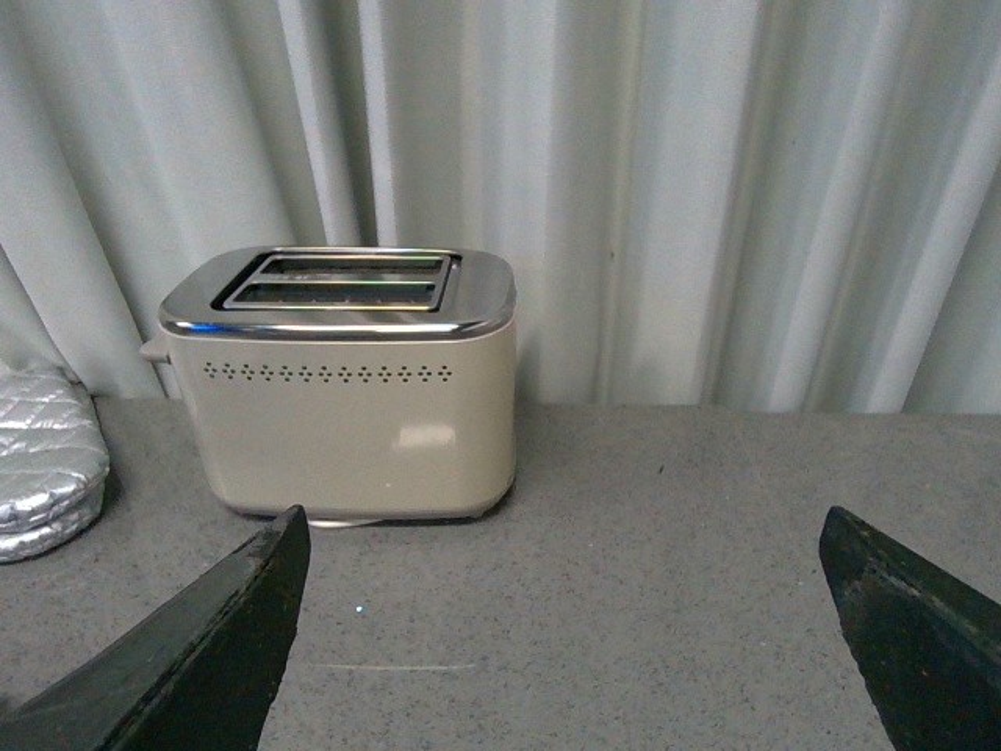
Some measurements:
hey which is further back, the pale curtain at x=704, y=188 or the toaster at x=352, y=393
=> pale curtain
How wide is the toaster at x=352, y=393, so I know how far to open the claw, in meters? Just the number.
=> 0.238
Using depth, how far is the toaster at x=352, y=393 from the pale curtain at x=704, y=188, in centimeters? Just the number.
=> 35.5
